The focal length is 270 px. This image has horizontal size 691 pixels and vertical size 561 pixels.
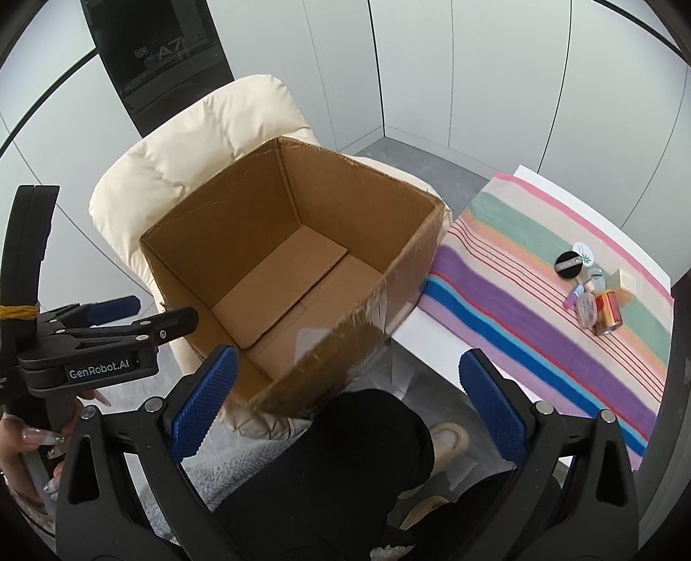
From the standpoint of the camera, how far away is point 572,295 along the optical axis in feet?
1.084

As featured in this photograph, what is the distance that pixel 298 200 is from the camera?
0.496 meters

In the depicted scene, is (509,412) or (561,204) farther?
(561,204)

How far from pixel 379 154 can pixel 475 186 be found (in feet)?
1.787

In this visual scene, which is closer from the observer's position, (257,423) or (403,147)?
(257,423)

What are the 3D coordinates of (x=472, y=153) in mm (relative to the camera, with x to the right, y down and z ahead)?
(616, -610, 1093)

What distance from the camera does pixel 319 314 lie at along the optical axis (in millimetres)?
448

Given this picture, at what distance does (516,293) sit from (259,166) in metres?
0.465

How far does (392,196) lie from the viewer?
31.5 centimetres

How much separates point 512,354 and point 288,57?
116.2 cm

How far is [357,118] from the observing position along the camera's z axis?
122.7 cm

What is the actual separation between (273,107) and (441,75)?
2.898ft

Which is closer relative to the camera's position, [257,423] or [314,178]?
[257,423]

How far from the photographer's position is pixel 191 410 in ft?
0.229

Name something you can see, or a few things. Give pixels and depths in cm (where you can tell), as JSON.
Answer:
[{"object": "red-gold can", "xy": [609, 314]}, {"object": "open cardboard box", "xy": [346, 346], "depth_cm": 24.5}, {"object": "cream small box", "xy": [625, 283]}, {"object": "black round compact", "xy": [568, 266], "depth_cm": 34.8}, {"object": "striped cloth", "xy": [542, 311], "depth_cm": 34.5}, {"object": "clear small bottle", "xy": [587, 304]}]

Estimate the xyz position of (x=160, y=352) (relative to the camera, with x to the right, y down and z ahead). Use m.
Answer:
(-0.792, 0.314, 0.931)

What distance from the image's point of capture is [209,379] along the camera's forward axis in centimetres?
8.4

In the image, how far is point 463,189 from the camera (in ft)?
3.692
